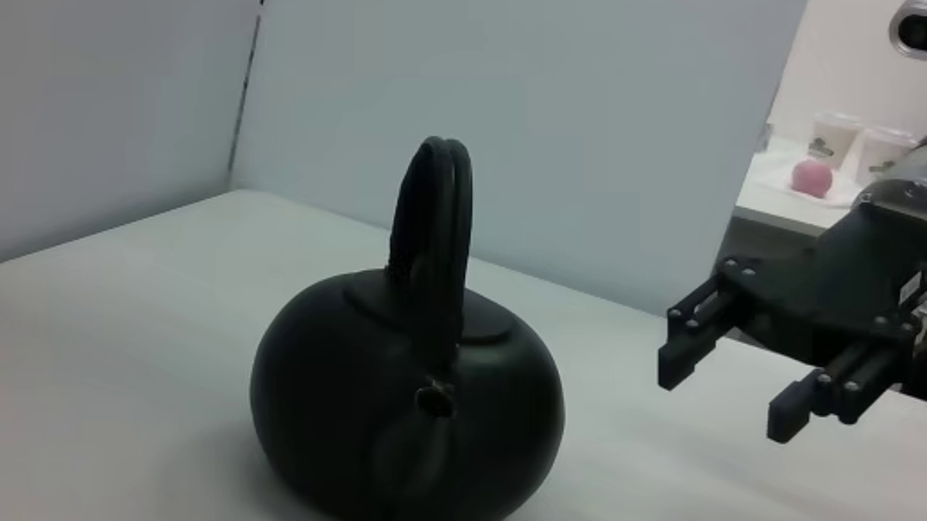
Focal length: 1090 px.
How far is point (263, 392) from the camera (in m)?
0.456
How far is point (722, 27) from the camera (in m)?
0.791
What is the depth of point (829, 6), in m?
2.233
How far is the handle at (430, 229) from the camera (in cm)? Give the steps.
Actual span ≈ 8.2 cm
Edges: (420, 345), (438, 138)
Span in pixels = √((438 − 420)² + (345 − 138)²) = 208 px
Distance from the camera = focal length × actual span / span in pixels = 1090 × 8.2 / 208 = 43.0 cm
